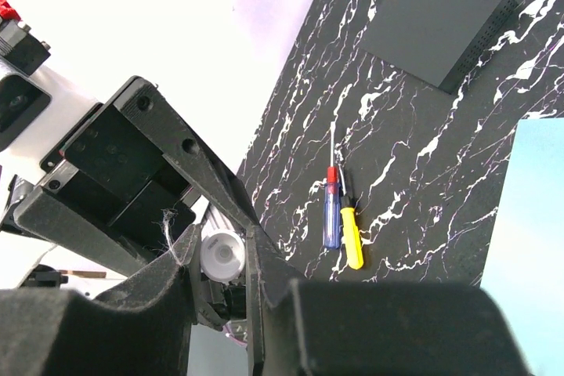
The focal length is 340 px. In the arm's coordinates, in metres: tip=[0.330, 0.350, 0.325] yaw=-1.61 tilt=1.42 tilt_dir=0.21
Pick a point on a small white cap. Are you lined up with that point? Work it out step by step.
Small white cap: at (222, 247)
Where the gripper would land if lowered vertically: (529, 278)
Gap right in the image ≈ 0.009 m (measured in the arm's xy plane; from this camera angle, the point appears left of the landing spot)
Gap up in the image ≈ -0.010 m (measured in the arm's xy plane; from this camera angle, the point appears above the landing spot)
Image right, in the arm's axes = (cos(yaw), sin(yaw)) = (cos(-1.61), sin(-1.61)) = (-0.039, -0.999)
Image up, in the arm's axes = (-sin(yaw), cos(yaw)) = (0.999, -0.039)
Move = gap right × image right + gap up × image up = 0.009 × (-0.039, -0.999) + (-0.010) × (0.999, -0.039) = (-0.010, -0.009) m
New position = tip + move = (0.330, 0.350) + (-0.010, -0.009) = (0.320, 0.341) m
Distance to move = √((-0.010)² + (-0.009)²) = 0.013 m
Lined up (within 0.02 m)? 0.013 < 0.02, so yes
